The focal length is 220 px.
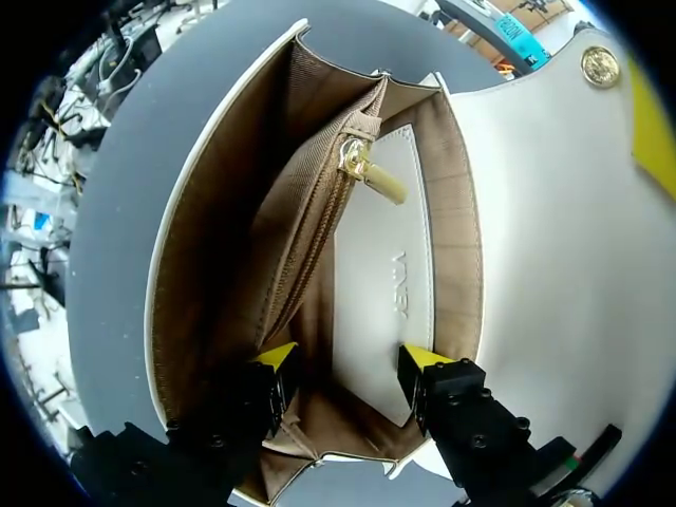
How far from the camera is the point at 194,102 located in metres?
0.134

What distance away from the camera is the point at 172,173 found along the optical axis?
5.19 inches

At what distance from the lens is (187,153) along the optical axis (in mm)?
135

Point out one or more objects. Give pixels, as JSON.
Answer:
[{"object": "tan zip pocket", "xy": [318, 222]}]
